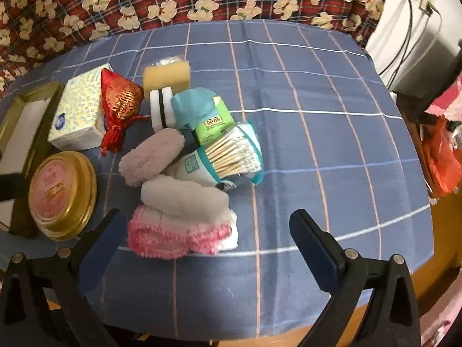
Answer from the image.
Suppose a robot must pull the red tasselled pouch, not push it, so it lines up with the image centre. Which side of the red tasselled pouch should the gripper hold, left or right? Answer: right
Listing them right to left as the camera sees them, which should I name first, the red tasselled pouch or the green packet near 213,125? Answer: the green packet
